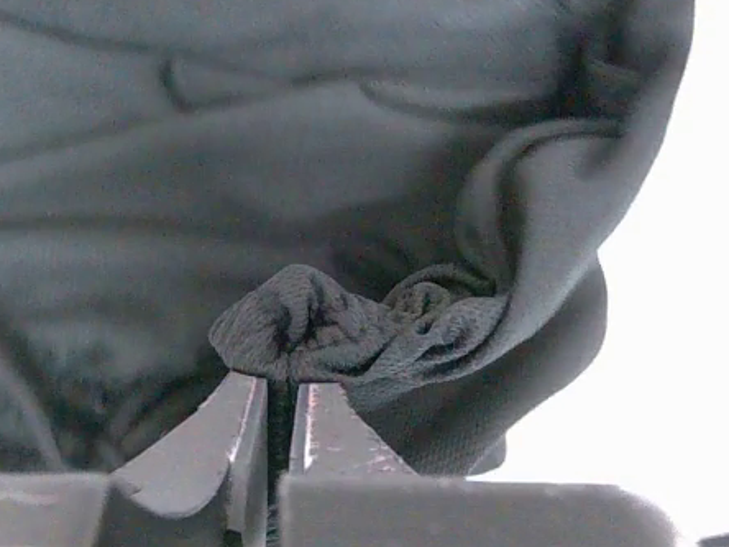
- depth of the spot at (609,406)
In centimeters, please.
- 34.5cm
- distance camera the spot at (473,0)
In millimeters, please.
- 182mm
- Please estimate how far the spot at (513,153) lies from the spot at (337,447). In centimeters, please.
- 13.1cm
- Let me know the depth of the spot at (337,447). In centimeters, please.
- 8.8cm
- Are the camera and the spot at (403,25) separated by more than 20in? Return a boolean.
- false
